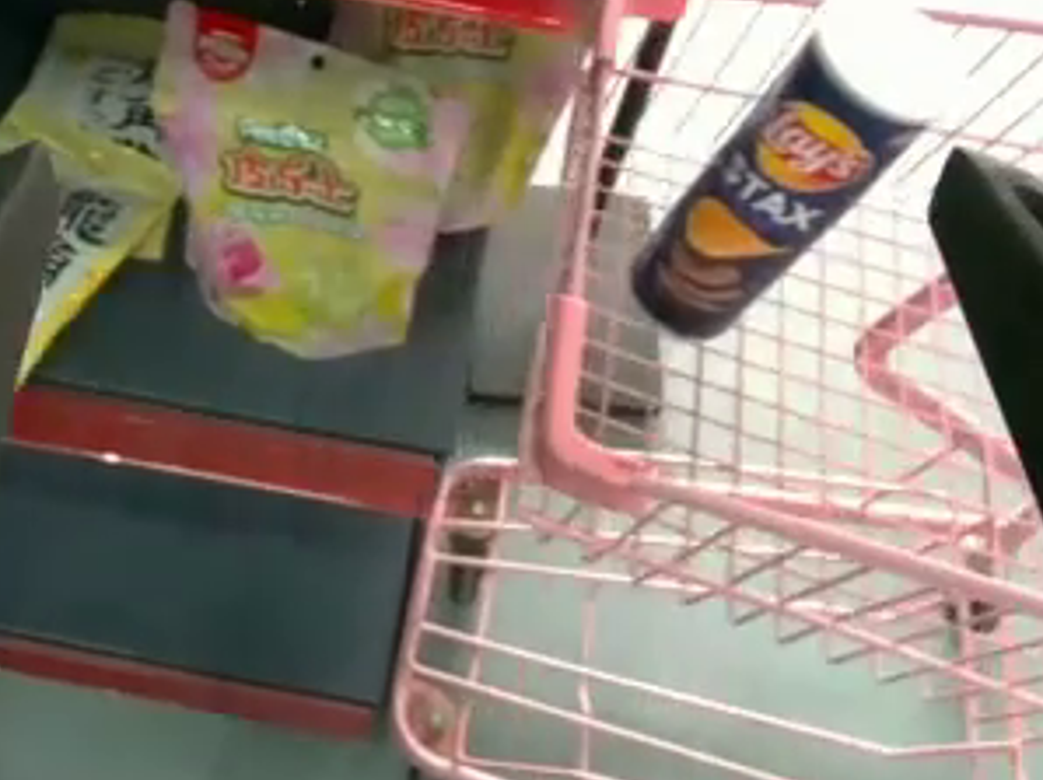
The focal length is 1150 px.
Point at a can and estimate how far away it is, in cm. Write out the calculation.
Position in the image: (862, 89)
Edges: (739, 130), (845, 211)
Apparent size = sqrt((845 - 739)^2 + (211 - 130)^2) = 133 px
True size: about 6.1 cm
Depth = focal length * true size / apparent size = 1150 * 6.1 / 133 = 52.7 cm
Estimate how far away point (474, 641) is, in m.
1.014
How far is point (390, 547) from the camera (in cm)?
105.7
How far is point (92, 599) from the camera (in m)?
1.017
